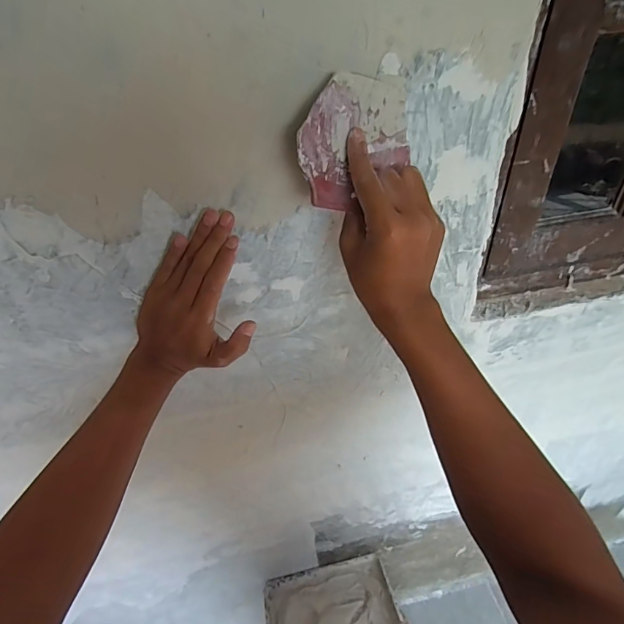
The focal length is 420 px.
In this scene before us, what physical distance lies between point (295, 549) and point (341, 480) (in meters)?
0.28

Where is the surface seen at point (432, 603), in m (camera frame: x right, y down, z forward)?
(0.360, 0.872, 1.266)

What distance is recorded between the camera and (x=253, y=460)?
0.64m

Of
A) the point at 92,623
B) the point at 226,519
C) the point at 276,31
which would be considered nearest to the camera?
the point at 276,31

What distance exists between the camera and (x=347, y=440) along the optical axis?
0.66 meters

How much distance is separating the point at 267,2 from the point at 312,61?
4.8 centimetres

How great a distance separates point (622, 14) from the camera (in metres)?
0.37

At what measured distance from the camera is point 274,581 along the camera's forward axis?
96.4cm

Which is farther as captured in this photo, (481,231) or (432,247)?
(481,231)

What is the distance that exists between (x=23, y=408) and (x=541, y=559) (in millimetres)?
521

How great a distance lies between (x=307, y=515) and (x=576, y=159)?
3.395ft

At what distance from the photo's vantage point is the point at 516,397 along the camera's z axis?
0.68 m

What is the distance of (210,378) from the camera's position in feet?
1.68

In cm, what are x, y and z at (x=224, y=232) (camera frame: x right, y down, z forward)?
(-7.4, -6.7, 35.7)

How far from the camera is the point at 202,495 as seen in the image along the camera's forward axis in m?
0.68

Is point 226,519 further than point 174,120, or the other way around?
point 226,519

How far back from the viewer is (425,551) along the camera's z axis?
1073mm

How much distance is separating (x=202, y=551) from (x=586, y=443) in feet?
2.55

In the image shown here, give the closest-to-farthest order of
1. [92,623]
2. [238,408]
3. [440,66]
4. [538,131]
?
[440,66] < [538,131] < [238,408] < [92,623]

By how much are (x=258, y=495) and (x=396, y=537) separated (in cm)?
42.1

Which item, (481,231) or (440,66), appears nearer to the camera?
(440,66)

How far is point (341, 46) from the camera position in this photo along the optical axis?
1.024 feet

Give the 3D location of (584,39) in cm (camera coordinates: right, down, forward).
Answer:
(24.2, -24.2, 37.5)
